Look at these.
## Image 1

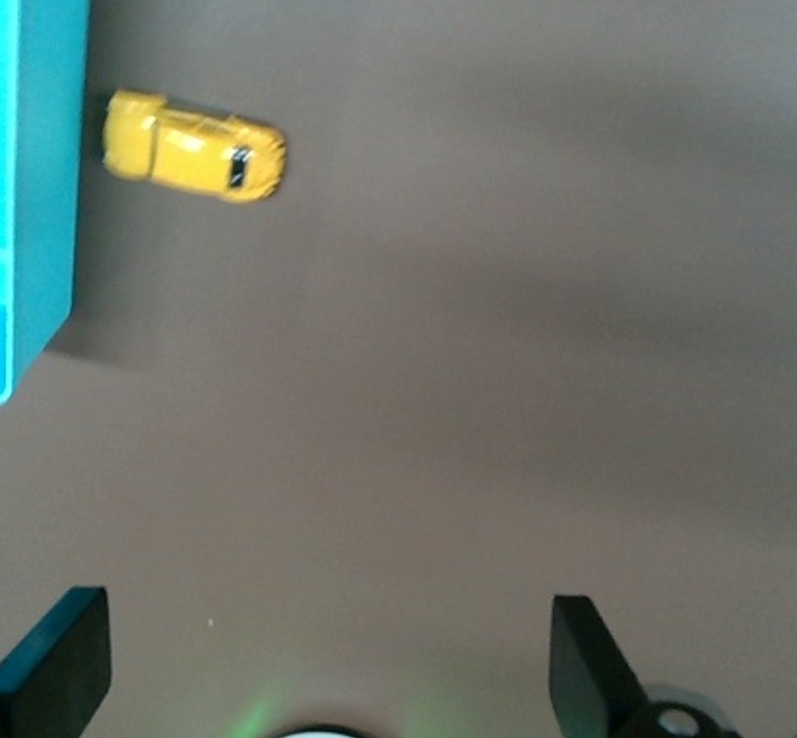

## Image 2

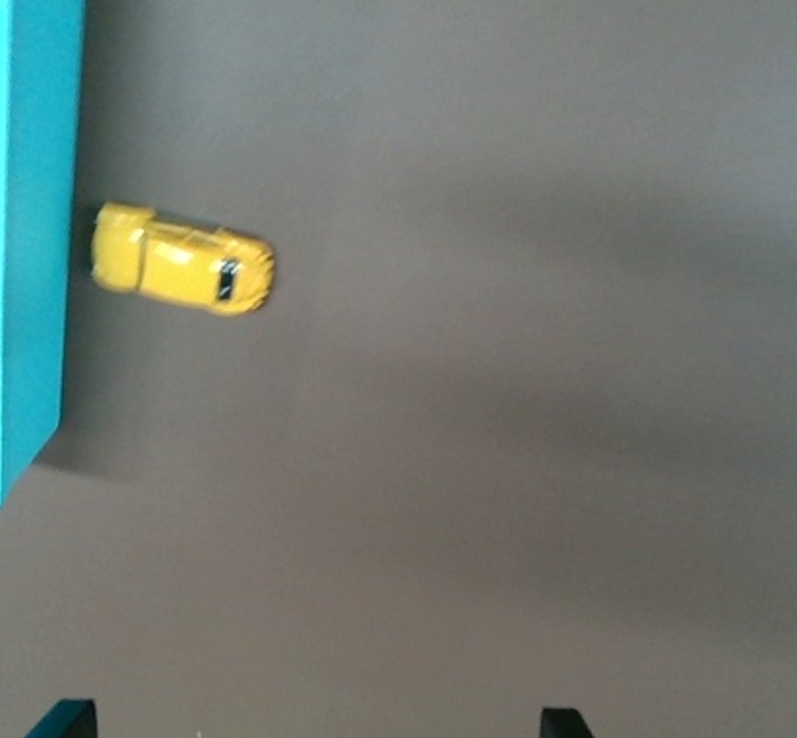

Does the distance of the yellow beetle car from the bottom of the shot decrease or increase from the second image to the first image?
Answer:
increase
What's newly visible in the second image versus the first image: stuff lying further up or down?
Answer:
up
